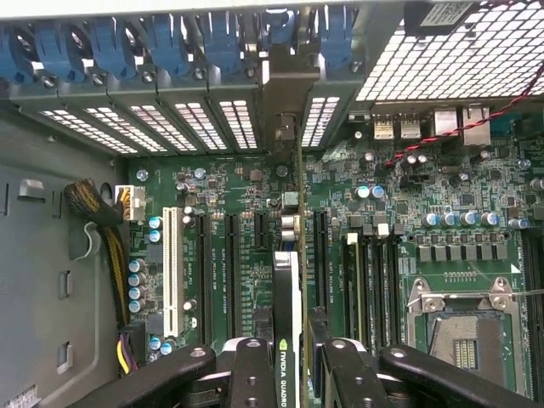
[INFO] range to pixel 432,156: 23.6 centimetres
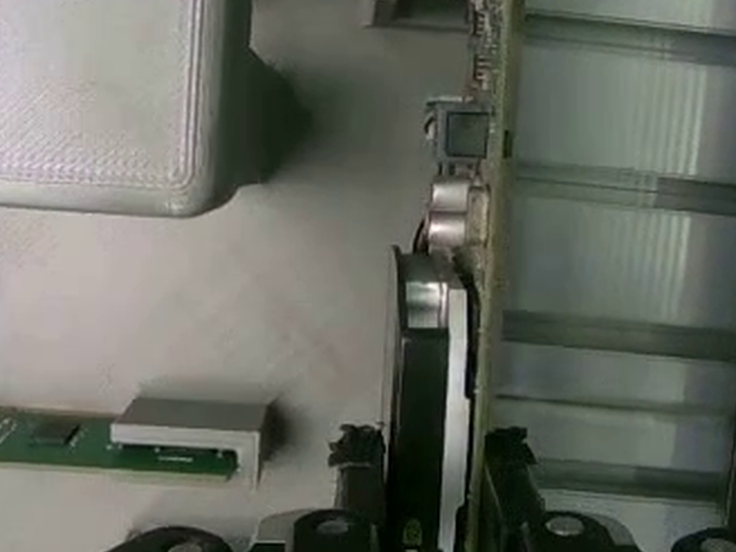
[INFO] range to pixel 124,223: 23.8 centimetres
